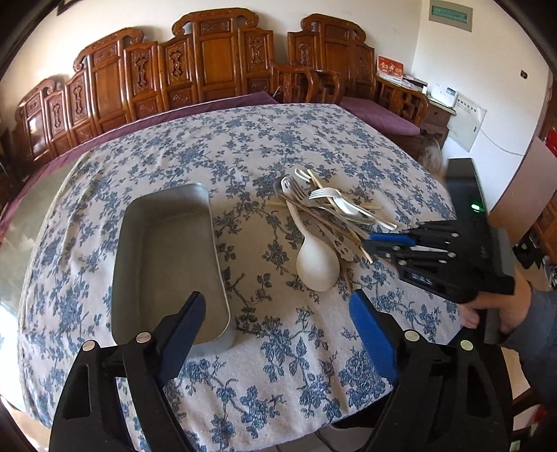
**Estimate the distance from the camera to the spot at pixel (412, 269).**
about 164mm

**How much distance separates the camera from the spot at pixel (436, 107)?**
about 1015mm

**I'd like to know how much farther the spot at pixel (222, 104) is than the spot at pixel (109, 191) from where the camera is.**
about 639mm

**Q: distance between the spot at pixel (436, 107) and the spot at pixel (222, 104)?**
about 1470mm

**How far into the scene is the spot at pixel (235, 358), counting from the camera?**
about 187mm

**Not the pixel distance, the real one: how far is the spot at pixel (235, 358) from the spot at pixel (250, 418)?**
about 66mm

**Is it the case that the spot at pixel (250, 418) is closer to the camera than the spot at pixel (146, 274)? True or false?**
true

